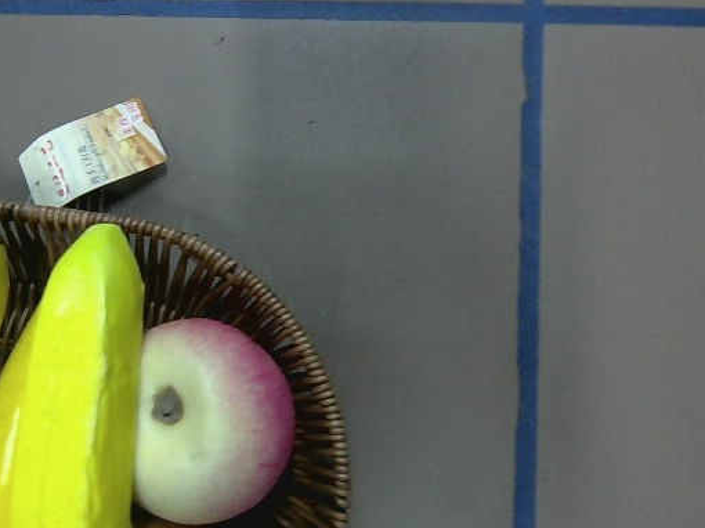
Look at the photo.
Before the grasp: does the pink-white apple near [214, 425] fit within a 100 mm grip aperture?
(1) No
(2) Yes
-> 2
